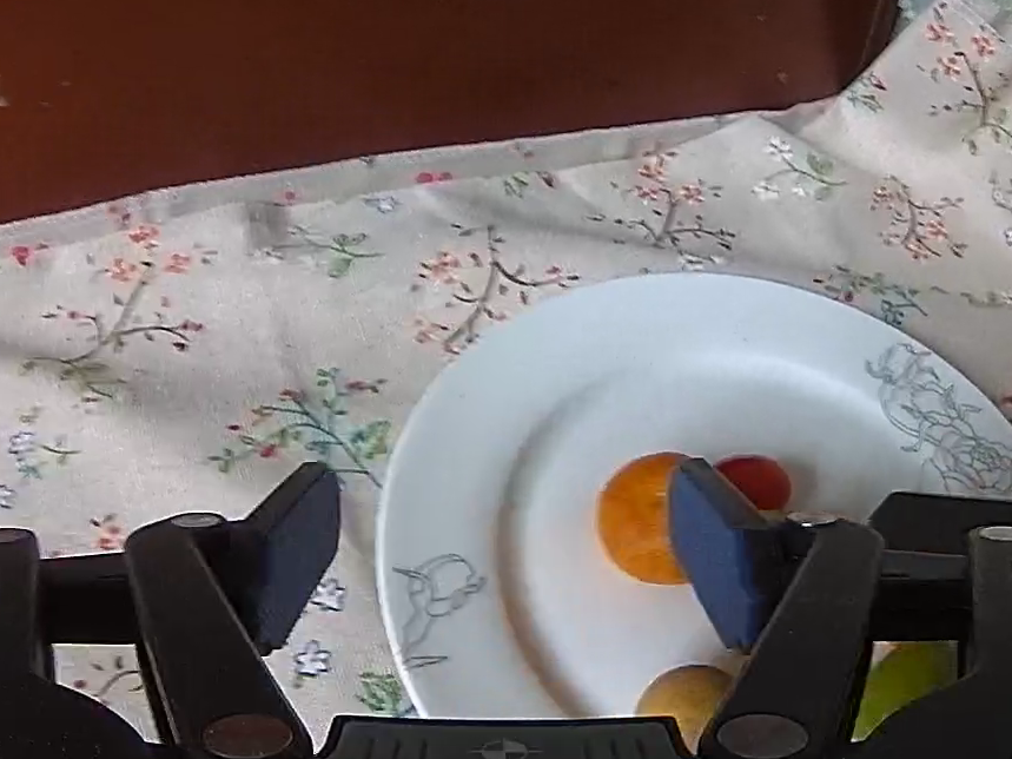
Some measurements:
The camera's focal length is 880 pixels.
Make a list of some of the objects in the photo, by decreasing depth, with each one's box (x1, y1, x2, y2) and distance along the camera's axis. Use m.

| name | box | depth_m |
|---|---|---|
| red fruit | [715, 455, 792, 513] | 0.226 |
| orange fruit | [596, 451, 687, 585] | 0.208 |
| green fruit | [853, 642, 958, 741] | 0.174 |

